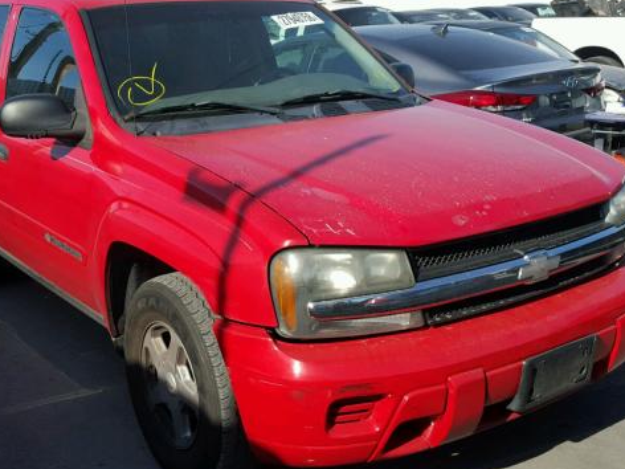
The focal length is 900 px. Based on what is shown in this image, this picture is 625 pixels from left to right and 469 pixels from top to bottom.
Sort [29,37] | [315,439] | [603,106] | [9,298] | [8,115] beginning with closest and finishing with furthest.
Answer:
[315,439] → [8,115] → [29,37] → [9,298] → [603,106]

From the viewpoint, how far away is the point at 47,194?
403cm

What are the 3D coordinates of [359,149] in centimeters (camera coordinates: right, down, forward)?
(18, -33, 346)

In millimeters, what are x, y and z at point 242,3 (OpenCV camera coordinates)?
(-348, -1157, 4496)

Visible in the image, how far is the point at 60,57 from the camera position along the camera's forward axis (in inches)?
161

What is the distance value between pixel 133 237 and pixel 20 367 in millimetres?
1642

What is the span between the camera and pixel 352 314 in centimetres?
280

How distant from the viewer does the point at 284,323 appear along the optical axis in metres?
2.79

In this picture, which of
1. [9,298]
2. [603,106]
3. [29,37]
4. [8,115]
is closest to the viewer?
[8,115]

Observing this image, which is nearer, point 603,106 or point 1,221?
point 1,221

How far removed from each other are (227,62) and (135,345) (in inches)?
55.6

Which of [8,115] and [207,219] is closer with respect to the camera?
[207,219]

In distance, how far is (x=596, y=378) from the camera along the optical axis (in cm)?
329

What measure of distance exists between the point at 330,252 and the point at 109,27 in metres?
1.85

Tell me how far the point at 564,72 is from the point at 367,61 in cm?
313

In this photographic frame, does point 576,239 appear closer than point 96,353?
Yes

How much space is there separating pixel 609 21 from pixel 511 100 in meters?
6.73

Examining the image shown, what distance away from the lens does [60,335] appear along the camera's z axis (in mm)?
4986

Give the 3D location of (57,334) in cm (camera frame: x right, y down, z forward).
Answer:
(-142, 56, 501)

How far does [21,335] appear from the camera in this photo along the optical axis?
16.4ft

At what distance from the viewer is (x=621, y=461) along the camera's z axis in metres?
3.51

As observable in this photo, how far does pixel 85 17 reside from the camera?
404cm

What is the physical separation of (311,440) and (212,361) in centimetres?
42
